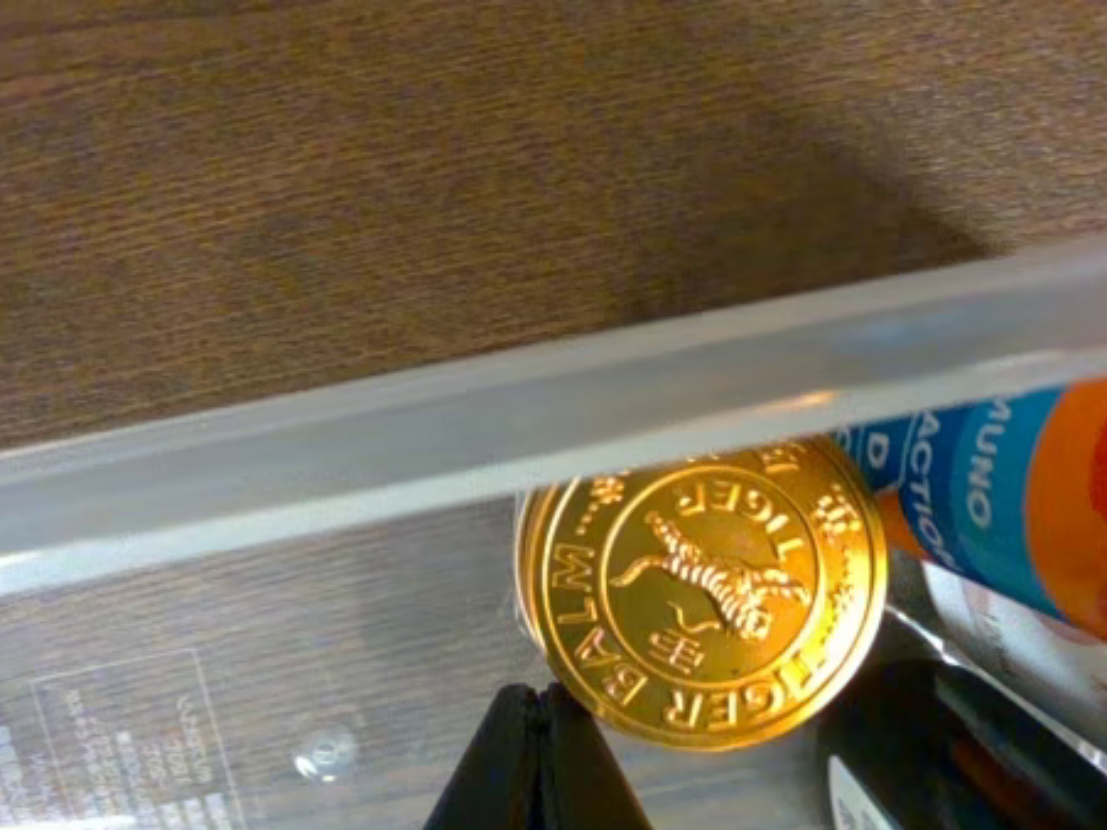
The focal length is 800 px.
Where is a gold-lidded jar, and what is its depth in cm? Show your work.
Pixel: (700, 563)
Opposite edges: (532, 635), (885, 572)
Size in pixels = √((885 − 532)² + (635 − 572)²) = 359 px
Real size ≈ 4.1 cm
Depth = focal length × real size ÷ size in pixels = 800 × 4.1 ÷ 359 = 9.1 cm
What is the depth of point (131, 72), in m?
0.127
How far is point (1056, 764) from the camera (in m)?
0.107
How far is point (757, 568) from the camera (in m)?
0.090
